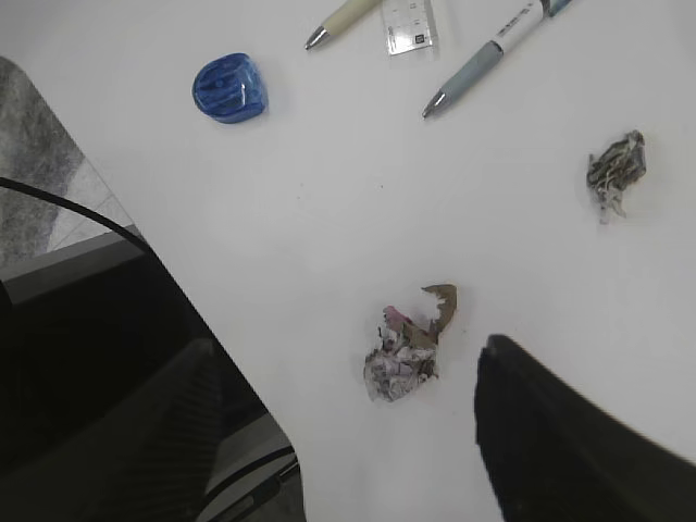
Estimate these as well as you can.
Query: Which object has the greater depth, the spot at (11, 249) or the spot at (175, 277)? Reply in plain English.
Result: Probably the spot at (11, 249).
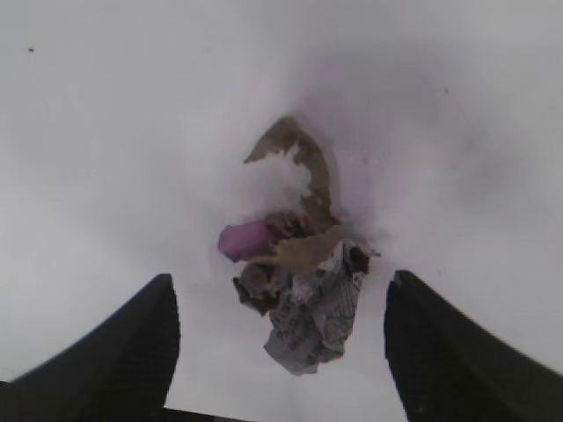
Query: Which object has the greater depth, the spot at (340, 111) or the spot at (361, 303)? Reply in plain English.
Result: Probably the spot at (361, 303).
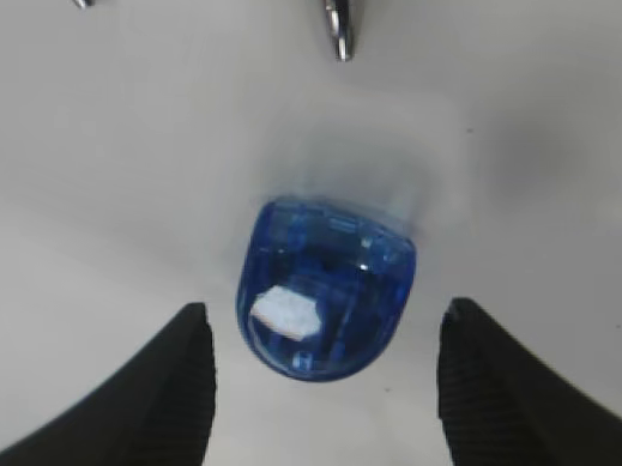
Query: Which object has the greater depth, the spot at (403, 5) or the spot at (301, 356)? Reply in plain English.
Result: Probably the spot at (301, 356).
